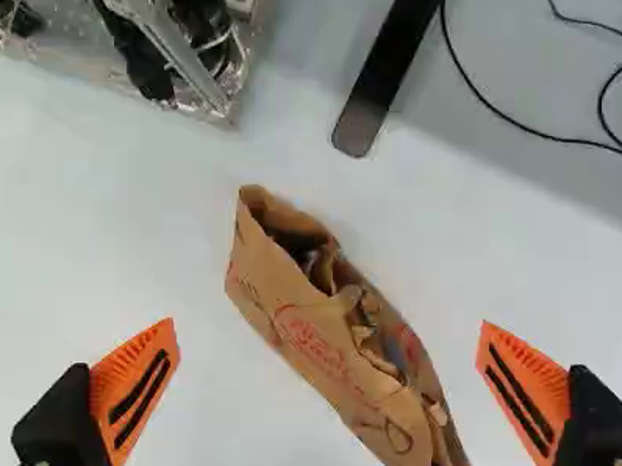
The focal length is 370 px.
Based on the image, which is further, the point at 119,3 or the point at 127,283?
the point at 127,283

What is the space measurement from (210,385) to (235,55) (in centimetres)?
54.3

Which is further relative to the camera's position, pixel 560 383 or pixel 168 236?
pixel 168 236

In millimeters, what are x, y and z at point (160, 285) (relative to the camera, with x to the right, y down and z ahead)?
(-264, 93, 662)

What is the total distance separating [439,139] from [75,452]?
66.0 cm

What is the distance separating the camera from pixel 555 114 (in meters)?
0.648

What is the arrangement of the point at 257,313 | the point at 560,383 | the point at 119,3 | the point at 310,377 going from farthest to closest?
the point at 310,377 → the point at 257,313 → the point at 119,3 → the point at 560,383

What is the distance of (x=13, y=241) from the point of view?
2.202 ft

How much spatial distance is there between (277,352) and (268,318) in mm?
142

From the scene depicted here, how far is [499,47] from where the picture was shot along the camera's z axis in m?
0.653

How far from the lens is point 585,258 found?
0.643m

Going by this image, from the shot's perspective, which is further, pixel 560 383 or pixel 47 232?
pixel 47 232

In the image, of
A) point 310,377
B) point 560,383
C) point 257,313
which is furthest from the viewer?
point 310,377

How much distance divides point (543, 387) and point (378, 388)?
26.8 centimetres

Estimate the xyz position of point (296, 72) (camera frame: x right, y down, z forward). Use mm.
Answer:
(-25, -276, 660)

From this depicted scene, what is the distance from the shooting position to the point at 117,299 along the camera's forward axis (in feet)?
2.176

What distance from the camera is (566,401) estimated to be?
116 millimetres

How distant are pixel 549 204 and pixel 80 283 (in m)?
0.840

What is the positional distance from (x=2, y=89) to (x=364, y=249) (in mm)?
688

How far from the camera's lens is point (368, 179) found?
0.655 meters

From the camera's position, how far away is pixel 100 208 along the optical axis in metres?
0.667

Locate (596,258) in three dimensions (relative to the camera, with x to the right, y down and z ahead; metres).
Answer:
(0.513, 0.046, 0.642)

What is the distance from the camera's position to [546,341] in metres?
0.641
